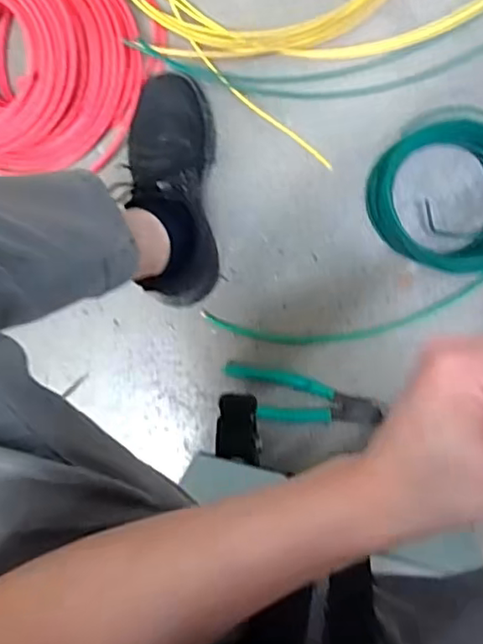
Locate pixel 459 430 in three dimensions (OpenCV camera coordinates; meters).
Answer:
(0.097, 0.047, 0.271)

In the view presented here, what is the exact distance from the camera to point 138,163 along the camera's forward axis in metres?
0.698

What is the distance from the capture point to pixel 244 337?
0.763m

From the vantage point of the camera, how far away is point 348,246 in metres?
0.727

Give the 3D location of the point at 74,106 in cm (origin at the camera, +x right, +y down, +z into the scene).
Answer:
(-19.7, -25.4, 67.8)

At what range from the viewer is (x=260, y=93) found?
71.0 centimetres

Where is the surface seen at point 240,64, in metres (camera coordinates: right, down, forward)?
(-0.002, -0.320, 0.703)

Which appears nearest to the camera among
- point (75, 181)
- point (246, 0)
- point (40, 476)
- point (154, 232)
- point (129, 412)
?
point (40, 476)

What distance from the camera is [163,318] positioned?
2.527 ft

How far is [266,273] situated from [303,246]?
58 millimetres

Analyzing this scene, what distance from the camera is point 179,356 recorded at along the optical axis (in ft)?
2.553

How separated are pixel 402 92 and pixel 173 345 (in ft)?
1.393

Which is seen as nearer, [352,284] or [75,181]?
[75,181]

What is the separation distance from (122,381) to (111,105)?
13.74 inches

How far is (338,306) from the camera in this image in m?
0.740

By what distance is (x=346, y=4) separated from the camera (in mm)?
674

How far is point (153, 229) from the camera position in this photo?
610mm

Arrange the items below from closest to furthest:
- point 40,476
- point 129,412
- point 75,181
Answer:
point 40,476 < point 75,181 < point 129,412

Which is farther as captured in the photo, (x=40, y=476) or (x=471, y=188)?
(x=471, y=188)

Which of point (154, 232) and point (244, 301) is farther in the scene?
point (244, 301)

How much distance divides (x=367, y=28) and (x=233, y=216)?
28.4 centimetres

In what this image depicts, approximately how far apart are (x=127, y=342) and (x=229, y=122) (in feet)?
1.007

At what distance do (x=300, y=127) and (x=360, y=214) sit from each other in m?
0.130
